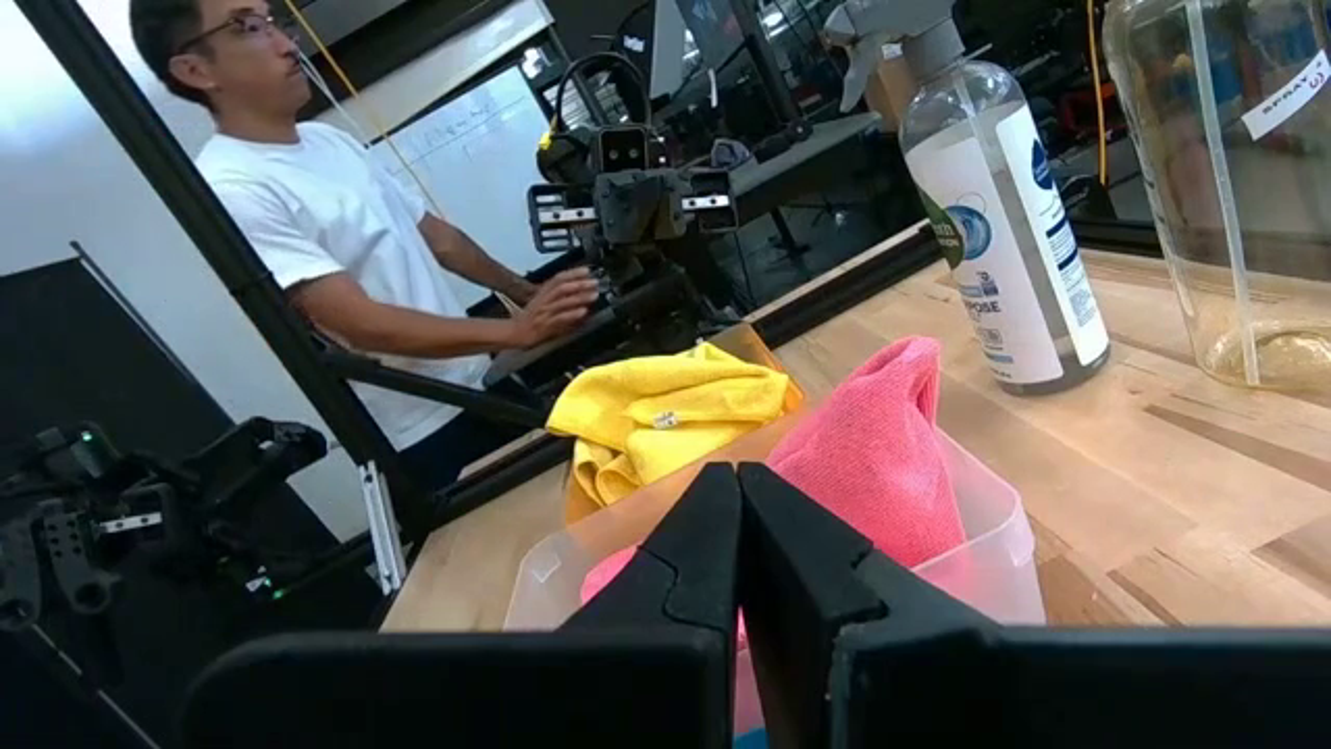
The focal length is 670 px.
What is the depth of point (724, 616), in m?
0.061
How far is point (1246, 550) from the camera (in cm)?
27.2
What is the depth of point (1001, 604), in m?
0.267
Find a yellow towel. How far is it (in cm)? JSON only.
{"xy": [654, 408], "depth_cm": 53.7}
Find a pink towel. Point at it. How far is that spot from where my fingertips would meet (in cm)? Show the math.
Where the fingertips would meet: pixel (740, 491), depth ≈ 10.9 cm
Pink towel: pixel (857, 456), depth ≈ 31.2 cm
Forward = object depth - fingertip depth = 31.2 - 10.9 = 20.3 cm
Right of the fingertips ≈ 7.4 cm
Down from the fingertips ≈ 1.9 cm
Distance = √(forward² + right² + down²) = √(20.3² + 7.4² + 1.9²) = 21.7 cm
